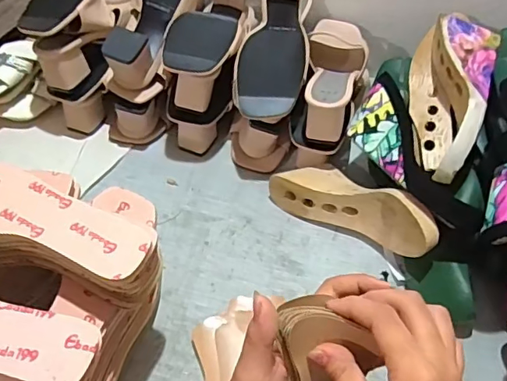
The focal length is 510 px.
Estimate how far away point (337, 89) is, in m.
0.675
